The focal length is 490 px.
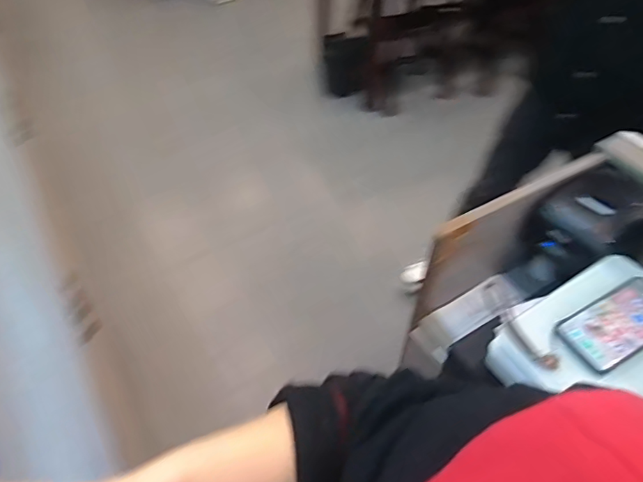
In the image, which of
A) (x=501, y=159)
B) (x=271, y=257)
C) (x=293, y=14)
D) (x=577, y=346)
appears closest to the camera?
(x=577, y=346)

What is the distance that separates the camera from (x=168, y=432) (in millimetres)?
1449

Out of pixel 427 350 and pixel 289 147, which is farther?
pixel 289 147

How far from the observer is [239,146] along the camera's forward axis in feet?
8.42

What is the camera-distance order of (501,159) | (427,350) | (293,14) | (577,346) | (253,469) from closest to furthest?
(253,469) → (577,346) → (427,350) → (501,159) → (293,14)

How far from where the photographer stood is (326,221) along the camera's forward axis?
257.9cm

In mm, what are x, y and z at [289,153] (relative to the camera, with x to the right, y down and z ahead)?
(-163, -445, 2507)

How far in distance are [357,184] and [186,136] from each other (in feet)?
3.04

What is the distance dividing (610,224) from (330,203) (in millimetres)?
1833

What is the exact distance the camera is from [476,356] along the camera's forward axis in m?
0.68

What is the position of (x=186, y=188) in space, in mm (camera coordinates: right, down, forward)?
(-721, -281, 2642)

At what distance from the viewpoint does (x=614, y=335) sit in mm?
602

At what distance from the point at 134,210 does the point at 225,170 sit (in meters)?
0.54

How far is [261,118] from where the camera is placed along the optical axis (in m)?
2.46

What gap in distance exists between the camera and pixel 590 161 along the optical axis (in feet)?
2.50

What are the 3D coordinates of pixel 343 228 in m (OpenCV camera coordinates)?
(0.111, -0.064, 2.543)

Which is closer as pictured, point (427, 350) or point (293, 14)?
point (427, 350)

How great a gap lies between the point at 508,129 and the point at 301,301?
1325 mm

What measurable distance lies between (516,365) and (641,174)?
0.40 m

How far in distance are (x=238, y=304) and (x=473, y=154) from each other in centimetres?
147.3

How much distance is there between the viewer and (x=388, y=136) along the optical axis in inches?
91.18

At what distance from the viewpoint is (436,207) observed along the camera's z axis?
2.31 metres
